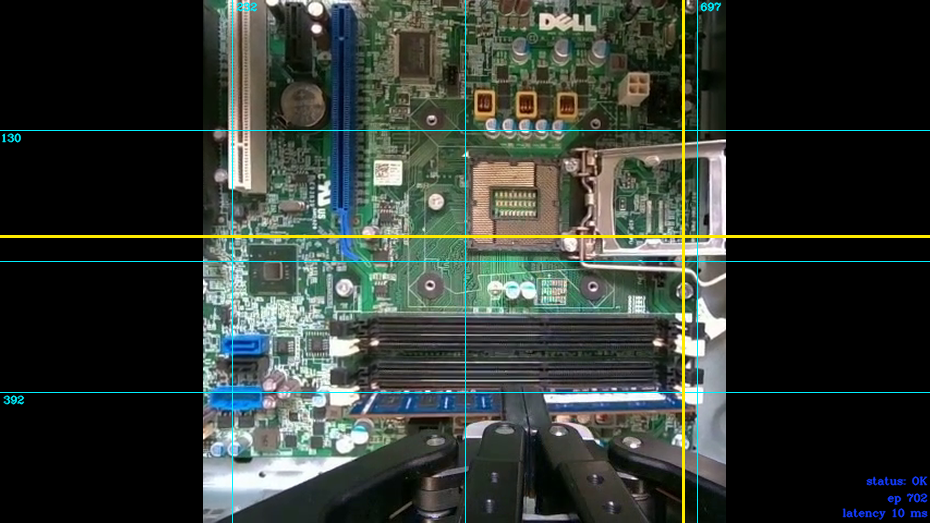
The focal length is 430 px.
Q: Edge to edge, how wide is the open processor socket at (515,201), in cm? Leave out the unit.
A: 4.1
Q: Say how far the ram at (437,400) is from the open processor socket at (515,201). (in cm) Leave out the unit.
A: 9.4
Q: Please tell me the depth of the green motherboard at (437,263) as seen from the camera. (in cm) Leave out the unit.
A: 19.7
